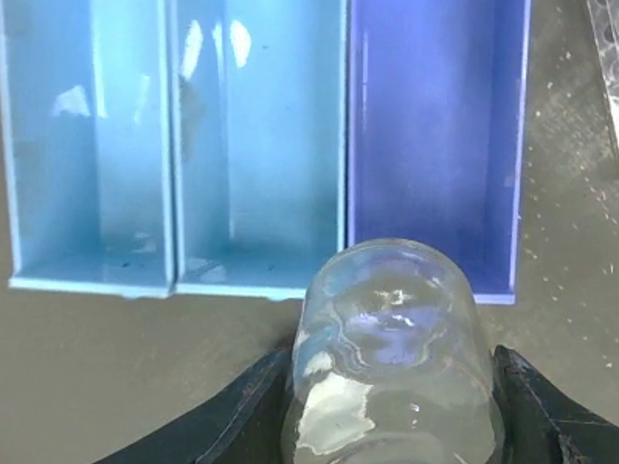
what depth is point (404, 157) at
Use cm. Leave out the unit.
33.0
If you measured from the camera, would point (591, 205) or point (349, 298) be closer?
point (349, 298)
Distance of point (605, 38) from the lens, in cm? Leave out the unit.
30.7
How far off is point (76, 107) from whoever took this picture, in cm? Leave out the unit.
33.5
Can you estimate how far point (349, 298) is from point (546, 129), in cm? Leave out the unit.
23.1
